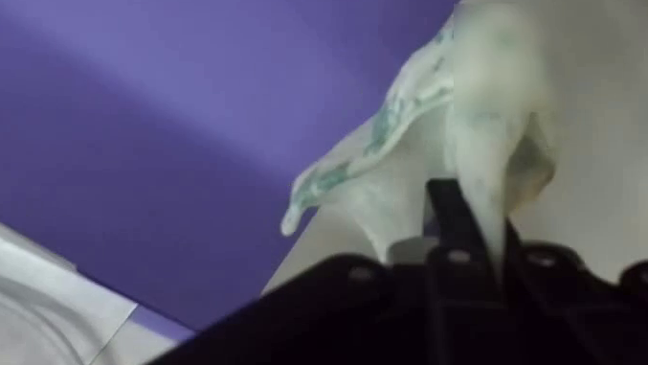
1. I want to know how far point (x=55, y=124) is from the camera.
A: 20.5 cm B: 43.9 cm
B
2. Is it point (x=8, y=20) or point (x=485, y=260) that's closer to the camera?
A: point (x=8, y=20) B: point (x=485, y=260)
B
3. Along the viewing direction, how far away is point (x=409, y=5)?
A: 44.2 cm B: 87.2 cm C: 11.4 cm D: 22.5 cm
A
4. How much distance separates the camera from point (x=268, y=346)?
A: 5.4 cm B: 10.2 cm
B
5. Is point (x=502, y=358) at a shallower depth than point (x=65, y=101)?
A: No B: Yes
B
